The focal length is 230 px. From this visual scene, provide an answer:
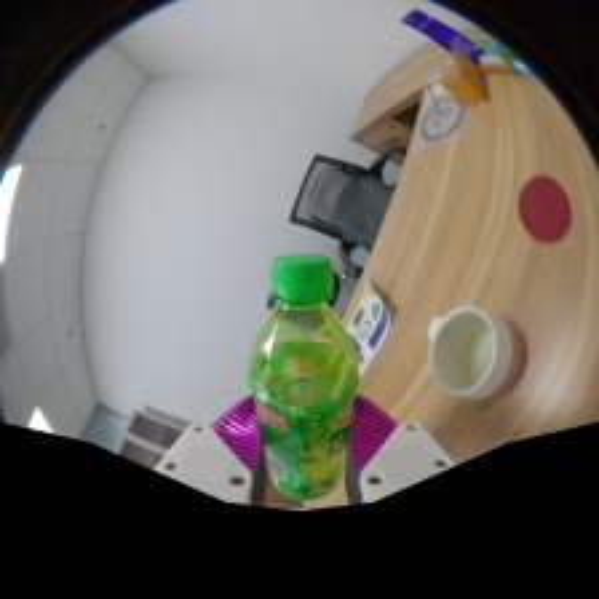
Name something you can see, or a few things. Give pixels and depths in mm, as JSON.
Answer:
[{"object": "green plastic bottle", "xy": [303, 375], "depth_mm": 89}, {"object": "small printed packet", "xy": [370, 322], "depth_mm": 448}, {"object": "dark office chair", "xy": [338, 196], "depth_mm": 1020}, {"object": "wooden table", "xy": [496, 255], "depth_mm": 199}, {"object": "white cup", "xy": [466, 348], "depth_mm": 200}]

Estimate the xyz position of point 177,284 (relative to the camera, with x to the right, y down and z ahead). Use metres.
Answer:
(-0.888, -0.097, 1.520)

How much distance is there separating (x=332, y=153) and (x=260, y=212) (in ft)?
2.081

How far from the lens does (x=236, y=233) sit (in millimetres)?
1456

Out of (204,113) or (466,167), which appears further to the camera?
(204,113)

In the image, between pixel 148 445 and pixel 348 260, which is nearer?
pixel 348 260

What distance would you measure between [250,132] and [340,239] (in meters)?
0.967

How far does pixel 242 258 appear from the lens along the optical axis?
1518 millimetres

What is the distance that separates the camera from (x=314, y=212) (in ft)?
3.503

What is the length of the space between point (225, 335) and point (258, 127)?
5.001 feet

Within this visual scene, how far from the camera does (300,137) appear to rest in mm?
1276

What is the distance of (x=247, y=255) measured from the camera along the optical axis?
1.516 meters

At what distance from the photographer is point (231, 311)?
1639mm

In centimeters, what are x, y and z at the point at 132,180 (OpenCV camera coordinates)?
(-123.5, -86.2, 119.2)

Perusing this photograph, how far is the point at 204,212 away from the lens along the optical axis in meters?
1.376

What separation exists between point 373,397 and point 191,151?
5.483 ft

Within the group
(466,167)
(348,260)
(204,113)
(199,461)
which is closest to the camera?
(199,461)

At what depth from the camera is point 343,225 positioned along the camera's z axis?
1026 mm
